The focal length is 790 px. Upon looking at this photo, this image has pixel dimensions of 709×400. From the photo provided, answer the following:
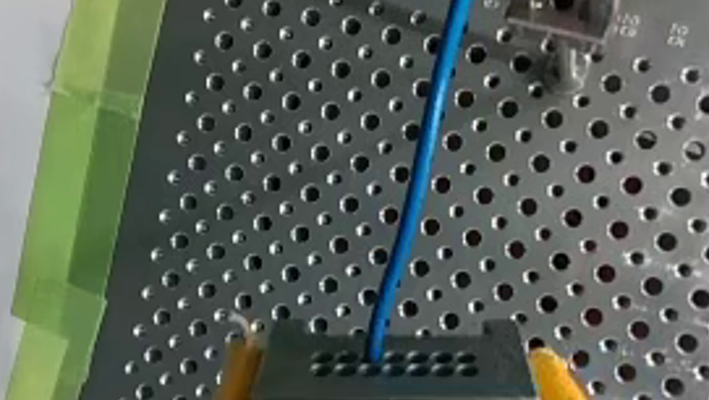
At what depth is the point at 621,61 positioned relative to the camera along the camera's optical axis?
1.117 ft

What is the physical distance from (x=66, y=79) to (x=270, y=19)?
11.2 cm

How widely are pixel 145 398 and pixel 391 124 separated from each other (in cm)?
18.8

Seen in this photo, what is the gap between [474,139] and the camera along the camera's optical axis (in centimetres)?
35.6

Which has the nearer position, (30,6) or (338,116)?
(338,116)

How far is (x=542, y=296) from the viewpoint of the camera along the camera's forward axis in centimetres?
34.8

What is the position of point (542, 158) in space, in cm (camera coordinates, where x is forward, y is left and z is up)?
(35.2, -8.4, 1.9)

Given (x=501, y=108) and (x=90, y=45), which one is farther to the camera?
(x=90, y=45)

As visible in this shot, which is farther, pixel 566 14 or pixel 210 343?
pixel 210 343

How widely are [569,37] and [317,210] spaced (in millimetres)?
173

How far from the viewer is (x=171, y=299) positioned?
1.294ft

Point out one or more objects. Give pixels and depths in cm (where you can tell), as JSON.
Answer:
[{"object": "blue cable", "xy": [419, 173]}, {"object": "connector", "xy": [396, 383], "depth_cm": 11.3}, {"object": "small grey clip", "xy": [569, 3]}]

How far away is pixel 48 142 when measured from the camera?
413 mm

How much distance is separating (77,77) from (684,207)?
297mm

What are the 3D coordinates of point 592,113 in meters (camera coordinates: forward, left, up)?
(0.343, -0.104, 0.037)

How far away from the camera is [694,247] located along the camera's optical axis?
331mm

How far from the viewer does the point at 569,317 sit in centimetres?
34.4

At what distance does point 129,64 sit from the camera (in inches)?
15.79
